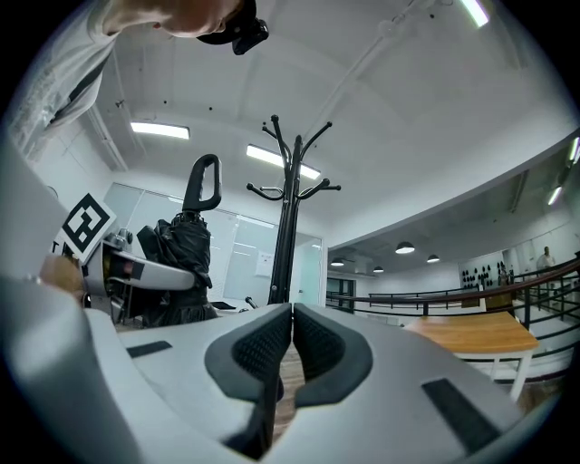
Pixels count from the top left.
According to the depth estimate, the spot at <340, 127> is 2.18 m from the camera.
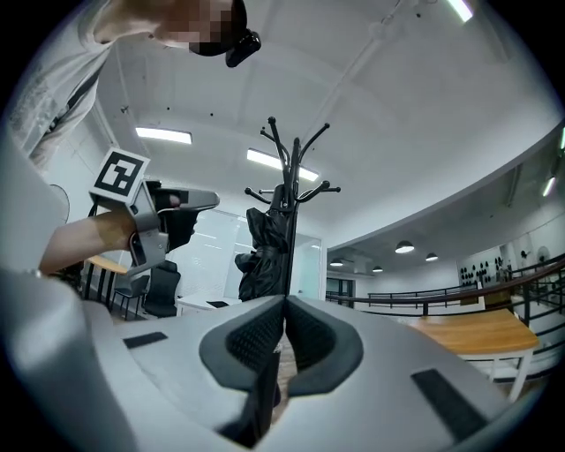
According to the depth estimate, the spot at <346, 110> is 1.84 m from the camera.
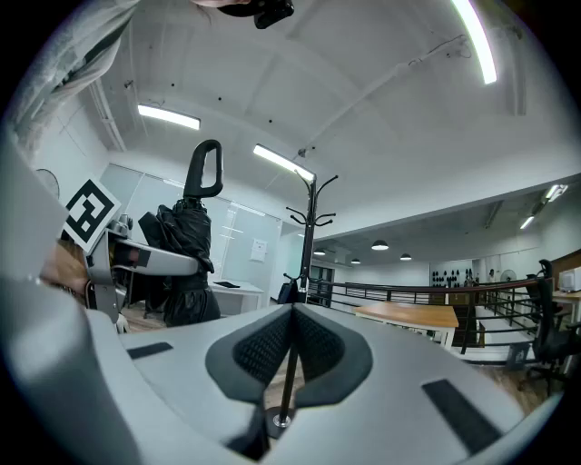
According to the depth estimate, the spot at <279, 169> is 3.59 m from the camera.
